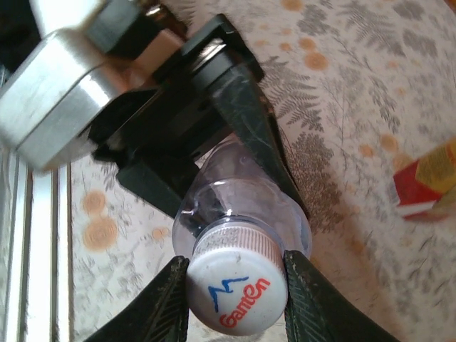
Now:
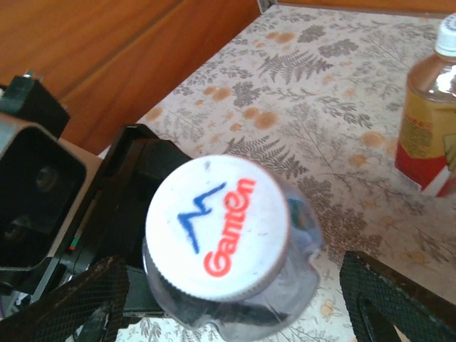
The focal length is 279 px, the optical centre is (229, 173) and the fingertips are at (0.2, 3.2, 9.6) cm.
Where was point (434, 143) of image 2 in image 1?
[446, 181]
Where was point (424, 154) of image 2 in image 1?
[429, 183]
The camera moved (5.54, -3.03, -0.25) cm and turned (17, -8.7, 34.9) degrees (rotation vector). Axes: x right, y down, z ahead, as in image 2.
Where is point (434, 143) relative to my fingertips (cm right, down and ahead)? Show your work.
Match in image 1: (446, 181)
Lens distortion: small
Without the rotation = (446, 181) rotated by (-17, 8.7, -34.9) degrees = (501, 110)
Parallax in x = 501 - 434 = 67 px
Pixels from centre = 501 - 229 = 272 px
Depth = (focal length * move right - pixels from centre * move ahead) / parallax = (279 * 5.54 - 272 * (-0.25)) / 67 = (1545.66 - (-68)) / 67 = 1613.66 / 67 = 24.1 cm
Right of the camera: about 18.0 cm
Down from the camera: about -2.7 cm
Offset = (right, down, depth) - fingertips = (18.0, -2.7, 24.1) - (0.2, 3.2, 9.6) = (17.8, -5.9, 14.5) cm
Between the fingers? no
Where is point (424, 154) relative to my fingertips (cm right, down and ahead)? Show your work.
Match in image 1: (429, 183)
Lens distortion: small
Without the rotation = (429, 183) rotated by (-17, 8.7, -34.9) degrees = (486, 123)
Parallax in x = 486 - 424 = 62 px
Pixels from centre = 486 - 229 = 257 px
Depth = (focal length * move right - pixels from centre * move ahead) / parallax = (279 * 5.54 - 257 * (-0.25)) / 62 = (1545.66 - (-64.25)) / 62 = 1609.91 / 62 = 26.0 cm
Right of the camera: about 18.5 cm
Down from the camera: about -1.8 cm
Offset = (right, down, depth) - fingertips = (18.5, -1.8, 26.0) - (0.2, 3.2, 9.6) = (18.3, -5.0, 16.4) cm
Between the fingers? no
